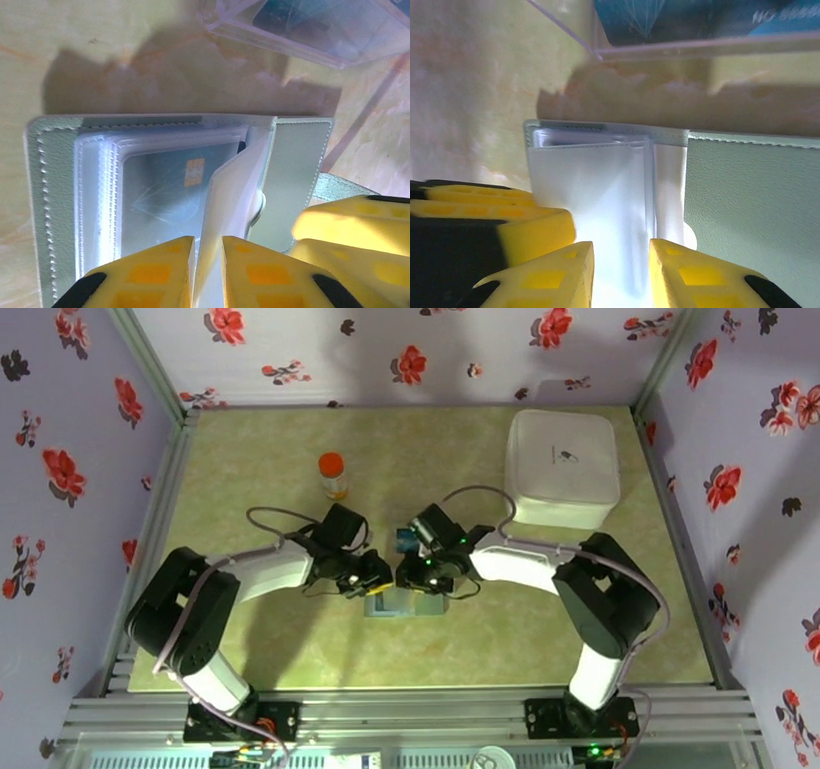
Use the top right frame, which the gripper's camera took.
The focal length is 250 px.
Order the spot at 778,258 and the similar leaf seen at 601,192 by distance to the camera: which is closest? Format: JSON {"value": "spot at 778,258"}
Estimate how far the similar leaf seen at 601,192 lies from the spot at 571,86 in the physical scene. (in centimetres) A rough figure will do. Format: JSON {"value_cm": 6}
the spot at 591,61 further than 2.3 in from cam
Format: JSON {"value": true}
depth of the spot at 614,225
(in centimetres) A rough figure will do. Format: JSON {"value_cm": 13}
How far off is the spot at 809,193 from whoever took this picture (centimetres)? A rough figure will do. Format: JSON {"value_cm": 9}
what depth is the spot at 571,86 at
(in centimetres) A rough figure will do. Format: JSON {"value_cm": 14}
